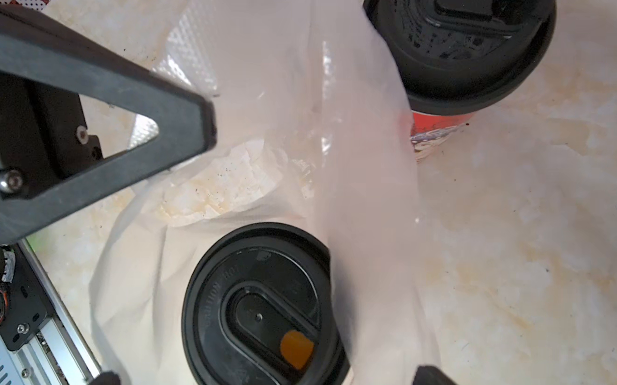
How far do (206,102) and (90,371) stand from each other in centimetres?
38.1

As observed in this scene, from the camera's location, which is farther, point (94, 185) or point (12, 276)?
point (12, 276)

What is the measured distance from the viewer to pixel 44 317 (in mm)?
323

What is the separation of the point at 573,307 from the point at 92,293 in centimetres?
48.1

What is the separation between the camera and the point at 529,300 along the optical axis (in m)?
0.302

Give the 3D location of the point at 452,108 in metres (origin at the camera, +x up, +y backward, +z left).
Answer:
(0.038, -0.170, -0.069)

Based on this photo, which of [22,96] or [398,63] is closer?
[22,96]

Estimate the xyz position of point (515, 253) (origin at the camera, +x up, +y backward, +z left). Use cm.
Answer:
(-5.4, -31.2, -18.4)

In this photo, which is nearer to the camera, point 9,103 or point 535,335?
point 9,103

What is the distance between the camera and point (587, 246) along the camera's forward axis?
1.013ft

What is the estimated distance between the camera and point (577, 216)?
31.5 cm

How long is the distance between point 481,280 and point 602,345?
0.099 meters

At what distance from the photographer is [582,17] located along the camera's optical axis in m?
0.354

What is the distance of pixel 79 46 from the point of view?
8.6cm

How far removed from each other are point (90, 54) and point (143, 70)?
0.047ft

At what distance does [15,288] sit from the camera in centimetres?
33.4

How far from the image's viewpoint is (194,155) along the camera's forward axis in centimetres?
9.9

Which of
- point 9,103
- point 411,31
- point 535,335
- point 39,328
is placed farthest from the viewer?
point 39,328

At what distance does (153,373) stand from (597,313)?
41.3cm

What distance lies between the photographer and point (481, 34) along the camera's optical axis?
0.160 meters

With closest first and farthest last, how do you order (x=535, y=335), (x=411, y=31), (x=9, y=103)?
(x=9, y=103)
(x=411, y=31)
(x=535, y=335)

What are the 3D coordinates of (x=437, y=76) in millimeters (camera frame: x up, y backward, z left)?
(51, -164, -59)

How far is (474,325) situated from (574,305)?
8.1 cm
